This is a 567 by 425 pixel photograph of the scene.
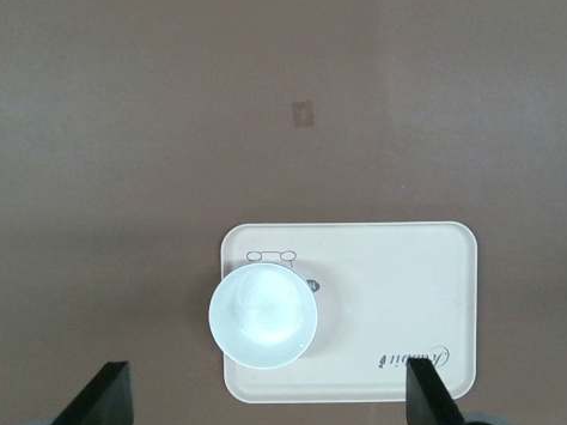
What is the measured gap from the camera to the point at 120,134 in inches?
22.02

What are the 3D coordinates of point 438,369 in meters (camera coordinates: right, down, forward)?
(0.190, 0.192, 0.568)

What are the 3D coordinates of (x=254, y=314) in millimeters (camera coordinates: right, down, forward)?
(-34, 120, 556)

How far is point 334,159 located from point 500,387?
1.143 feet

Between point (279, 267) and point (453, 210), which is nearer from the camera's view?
point (279, 267)

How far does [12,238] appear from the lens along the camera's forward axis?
577mm

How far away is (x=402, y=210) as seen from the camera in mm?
554

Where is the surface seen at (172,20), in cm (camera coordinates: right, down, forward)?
(-13.1, -22.7, 54.4)

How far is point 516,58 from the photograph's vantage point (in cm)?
53.1

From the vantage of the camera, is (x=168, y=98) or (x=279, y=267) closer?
(x=279, y=267)

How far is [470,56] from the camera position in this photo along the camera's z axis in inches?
20.99

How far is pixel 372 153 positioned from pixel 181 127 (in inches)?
9.09

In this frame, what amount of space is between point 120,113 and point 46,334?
28.8 cm

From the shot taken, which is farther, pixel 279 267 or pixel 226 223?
pixel 226 223

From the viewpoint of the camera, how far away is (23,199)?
1.876 feet

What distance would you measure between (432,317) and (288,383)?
0.635 feet

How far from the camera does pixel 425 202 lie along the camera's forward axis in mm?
552

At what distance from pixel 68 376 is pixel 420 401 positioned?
57.1cm

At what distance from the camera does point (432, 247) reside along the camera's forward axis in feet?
1.82

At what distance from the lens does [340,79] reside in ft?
1.78

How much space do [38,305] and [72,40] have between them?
32.6cm
